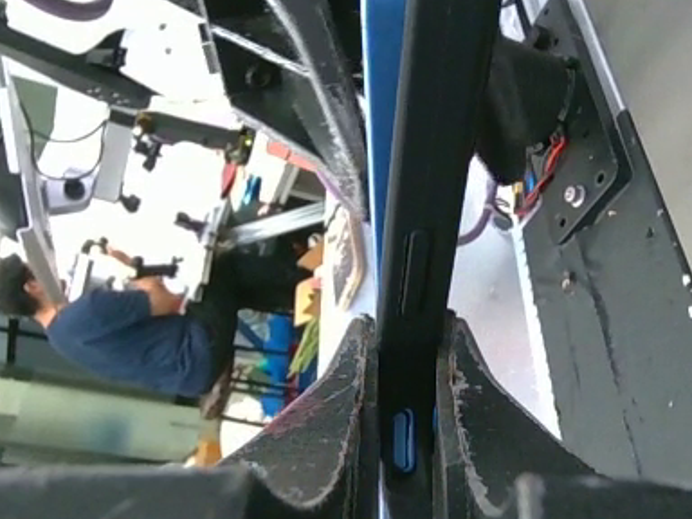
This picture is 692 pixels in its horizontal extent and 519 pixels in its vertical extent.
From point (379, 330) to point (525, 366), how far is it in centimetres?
34.2

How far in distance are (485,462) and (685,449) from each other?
26.2 centimetres

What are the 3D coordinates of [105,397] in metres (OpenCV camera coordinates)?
(-1.655, 0.956, 5.170)

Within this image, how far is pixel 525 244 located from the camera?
471 mm

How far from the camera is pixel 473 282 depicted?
0.540 metres

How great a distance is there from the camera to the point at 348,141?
0.162 m

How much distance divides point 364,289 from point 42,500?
77.2 cm

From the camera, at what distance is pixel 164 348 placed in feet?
9.147

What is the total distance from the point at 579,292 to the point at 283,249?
108.23 inches

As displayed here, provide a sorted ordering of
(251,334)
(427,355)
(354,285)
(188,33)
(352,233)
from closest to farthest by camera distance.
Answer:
(427,355)
(188,33)
(354,285)
(352,233)
(251,334)

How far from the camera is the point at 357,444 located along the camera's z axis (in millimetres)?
87

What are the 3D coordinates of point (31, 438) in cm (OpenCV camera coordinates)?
(-212.9, 122.2, 513.4)

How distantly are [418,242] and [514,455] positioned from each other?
37 millimetres

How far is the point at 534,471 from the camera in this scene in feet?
0.242

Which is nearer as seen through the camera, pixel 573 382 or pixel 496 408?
pixel 496 408

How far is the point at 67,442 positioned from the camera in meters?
5.207

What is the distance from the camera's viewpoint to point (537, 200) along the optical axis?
462mm

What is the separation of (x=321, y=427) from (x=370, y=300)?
2.239ft

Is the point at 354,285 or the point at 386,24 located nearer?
the point at 386,24

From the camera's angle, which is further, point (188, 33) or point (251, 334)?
point (251, 334)

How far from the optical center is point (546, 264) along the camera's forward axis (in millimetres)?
437

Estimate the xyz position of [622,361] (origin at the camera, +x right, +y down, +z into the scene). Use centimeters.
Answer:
(14.1, 5.2, 34.7)

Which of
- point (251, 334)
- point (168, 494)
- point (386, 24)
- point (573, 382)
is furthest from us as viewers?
point (251, 334)
